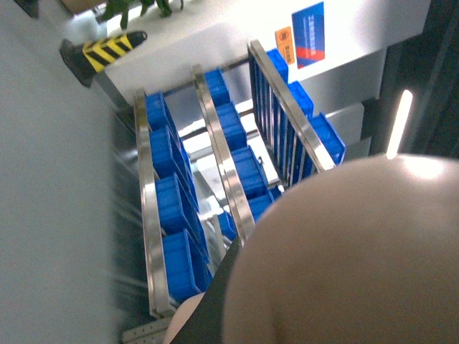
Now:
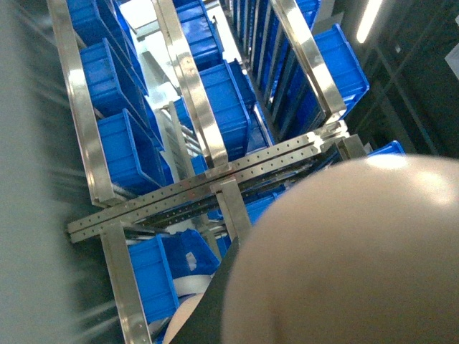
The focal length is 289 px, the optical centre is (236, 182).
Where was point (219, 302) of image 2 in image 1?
on the gripper
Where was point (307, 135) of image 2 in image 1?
hidden
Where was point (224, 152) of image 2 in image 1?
hidden
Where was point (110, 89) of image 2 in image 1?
[175, 212]
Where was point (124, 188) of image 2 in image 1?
[176, 300]
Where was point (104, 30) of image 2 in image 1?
[174, 166]
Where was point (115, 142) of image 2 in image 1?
[175, 258]
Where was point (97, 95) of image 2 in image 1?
[165, 217]
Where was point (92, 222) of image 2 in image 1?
[145, 332]
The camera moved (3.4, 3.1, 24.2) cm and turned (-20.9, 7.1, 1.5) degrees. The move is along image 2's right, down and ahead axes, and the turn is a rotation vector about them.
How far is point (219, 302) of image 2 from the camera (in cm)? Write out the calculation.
Same point in image 1: it moves with the camera, so can't triangulate
Depth by eye ≈ 8.9 cm
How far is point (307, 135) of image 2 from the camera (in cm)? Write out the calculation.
Same point in image 1: hidden, so can't triangulate
Depth by eye ≈ 134.7 cm
